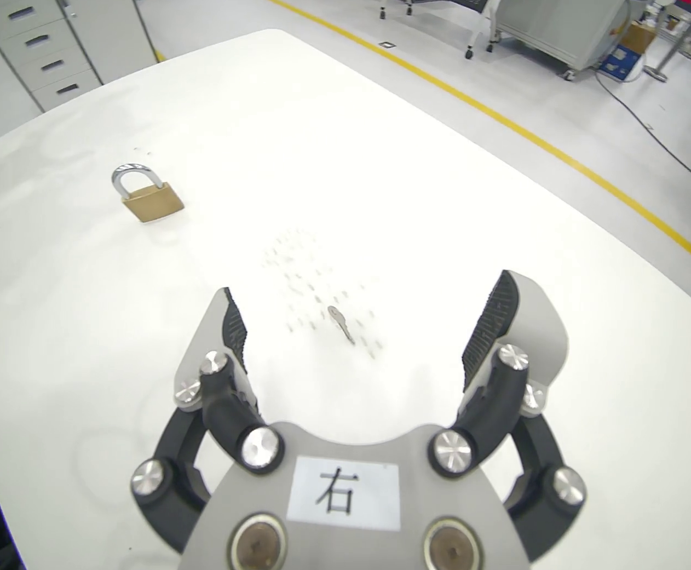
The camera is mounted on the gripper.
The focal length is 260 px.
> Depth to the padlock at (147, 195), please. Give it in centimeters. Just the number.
24.5
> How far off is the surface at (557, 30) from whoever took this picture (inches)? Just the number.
72.9
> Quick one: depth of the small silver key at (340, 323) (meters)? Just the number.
0.220
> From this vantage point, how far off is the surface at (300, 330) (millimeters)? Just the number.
219
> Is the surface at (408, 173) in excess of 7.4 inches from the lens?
yes
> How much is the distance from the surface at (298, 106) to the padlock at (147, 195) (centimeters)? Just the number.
24.2
